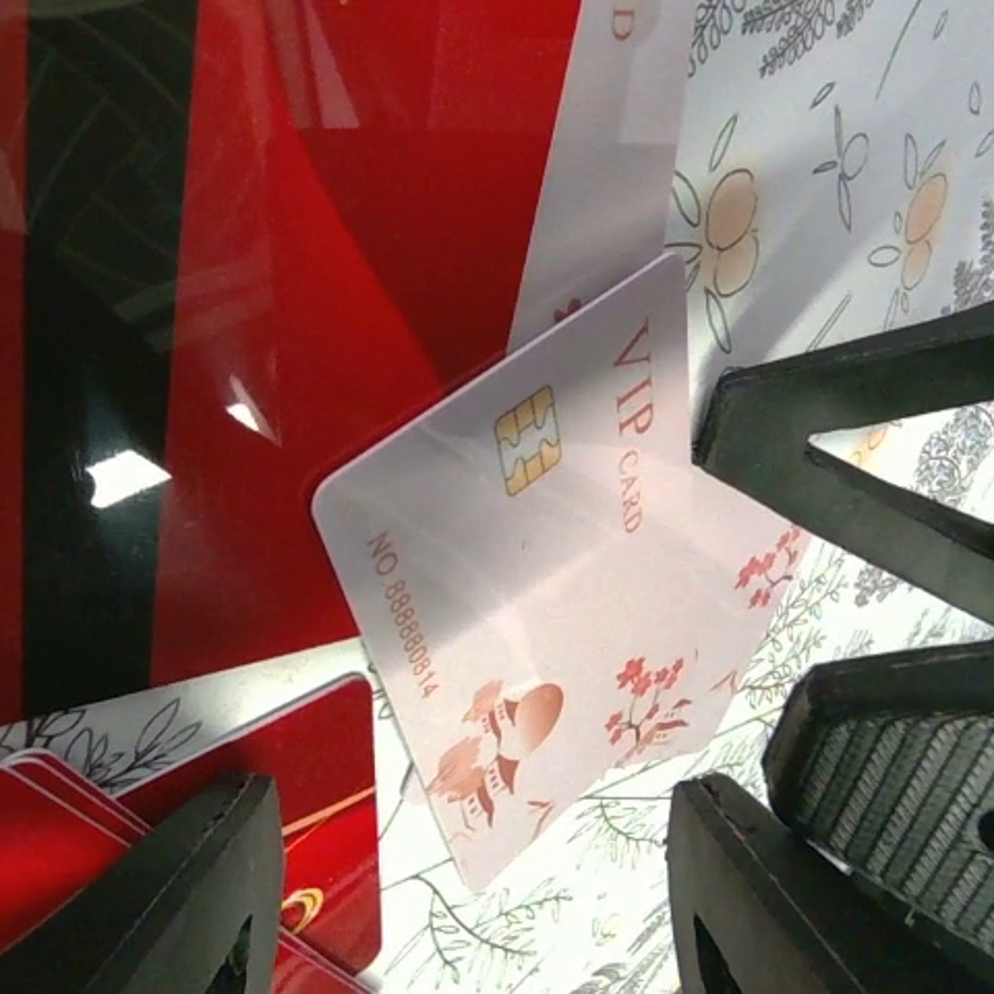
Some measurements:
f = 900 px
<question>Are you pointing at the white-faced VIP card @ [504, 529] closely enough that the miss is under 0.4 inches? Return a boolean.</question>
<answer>false</answer>
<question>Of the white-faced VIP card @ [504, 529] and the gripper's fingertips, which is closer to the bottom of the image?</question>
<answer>the gripper's fingertips</answer>
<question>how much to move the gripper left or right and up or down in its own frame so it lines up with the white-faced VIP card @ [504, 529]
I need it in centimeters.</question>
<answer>0.3 centimeters to the right / 2.2 centimeters up</answer>
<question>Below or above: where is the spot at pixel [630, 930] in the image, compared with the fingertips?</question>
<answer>below</answer>
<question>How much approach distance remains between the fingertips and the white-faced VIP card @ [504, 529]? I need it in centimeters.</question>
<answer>2.4 centimeters</answer>
